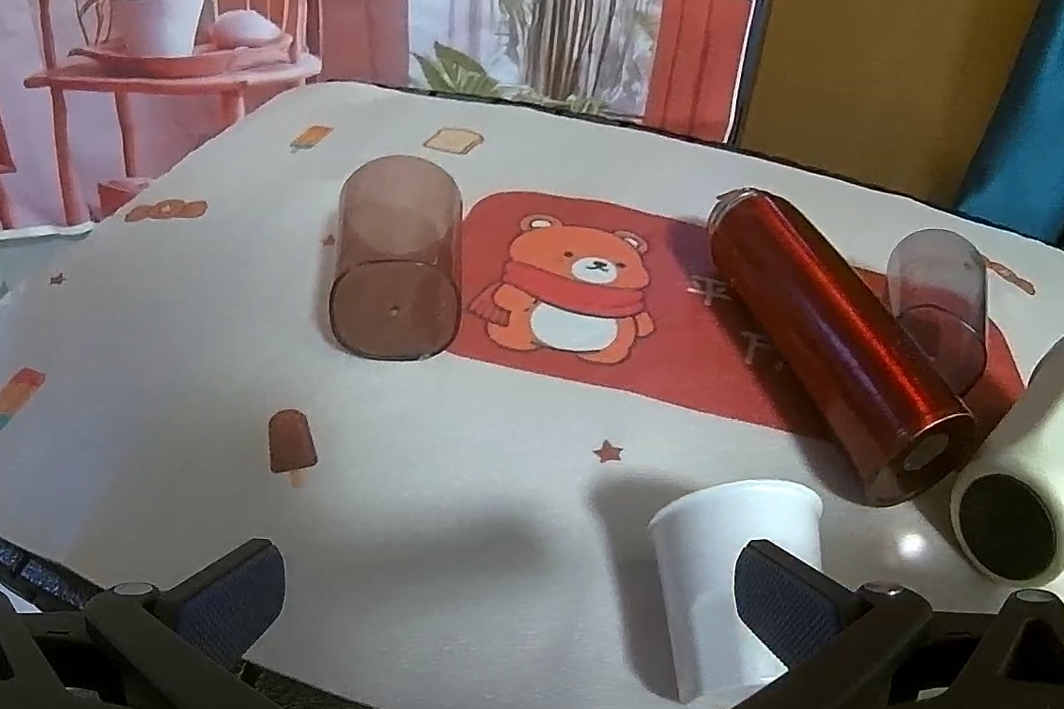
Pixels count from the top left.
Query: If you cropped rows off the bottom of the photo one at a time, which of the printed bear located at 568,292 or the white paper cup located at 699,538 would disappear first?
Result: the white paper cup
Query: In pixel coordinates, is x of the red cylinder located at 902,427 minus x of the white paper cup located at 699,538 positive or negative?
Result: positive
Query: In 'from the camera, the brown translucent cup located at 396,288 is on the ___ of the white paper cup located at 699,538', which option is correct, left or right?
Result: left
Query: Towing the printed bear located at 568,292 and the white paper cup located at 699,538 away from the lens together, is the printed bear located at 568,292 the trailing one?
Result: no
Query: For the printed bear located at 568,292 and the red cylinder located at 902,427 to be equally far from the camera by moving only the red cylinder located at 902,427, should the red cylinder located at 902,427 go away from the camera or toward the camera?
Result: away from the camera
Query: After rotating the image 360 degrees, does the red cylinder located at 902,427 appear to the left of the brown translucent cup located at 396,288?
Result: no
